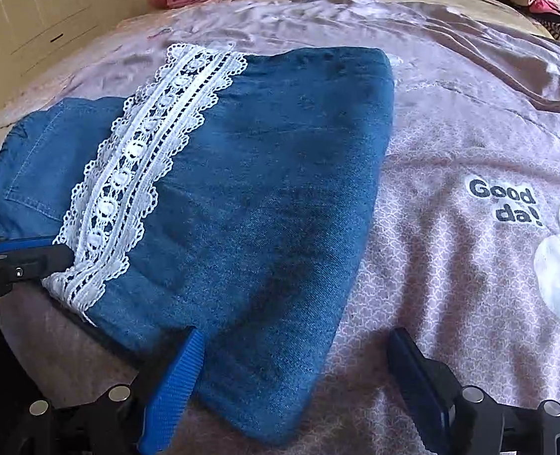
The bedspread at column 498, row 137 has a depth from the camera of 15.5 centimetres.
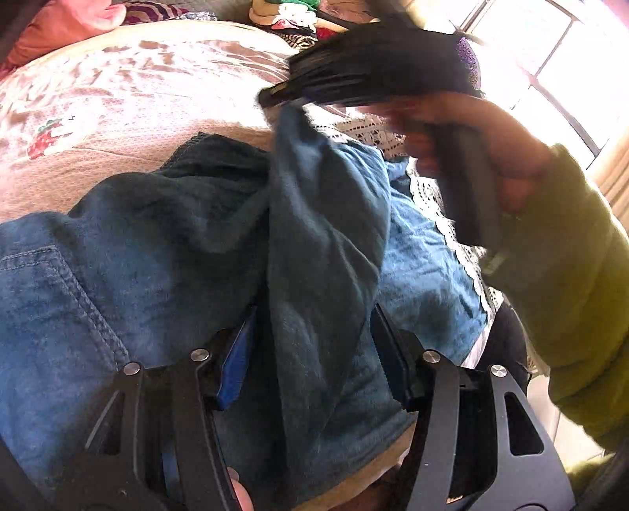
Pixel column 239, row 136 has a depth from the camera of 19.5 centimetres.
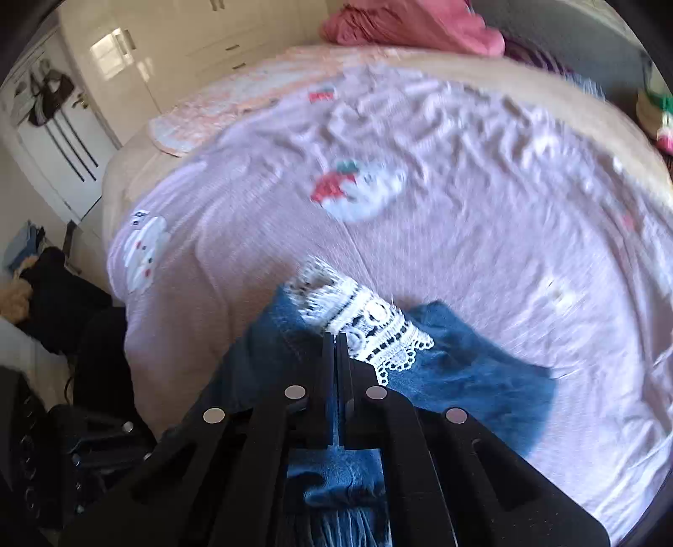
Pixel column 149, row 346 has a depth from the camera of 20.9 centimetres.
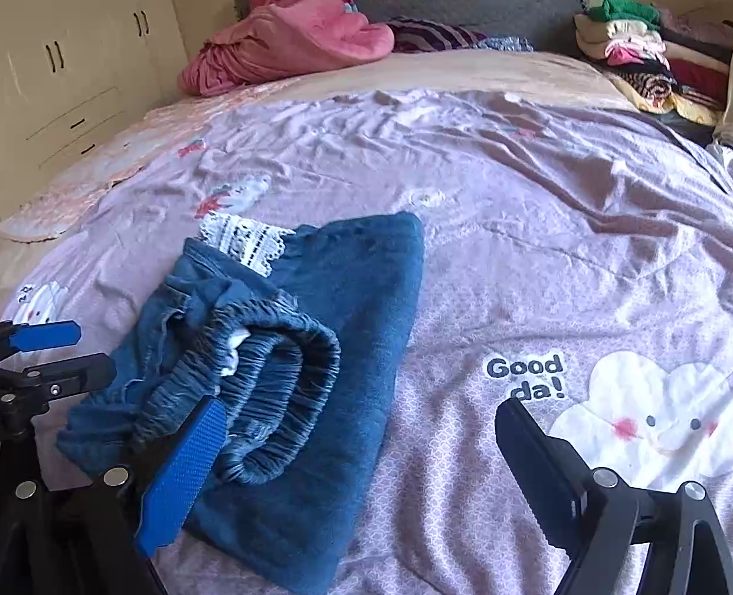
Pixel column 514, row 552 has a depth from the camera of 11.9 centimetres.
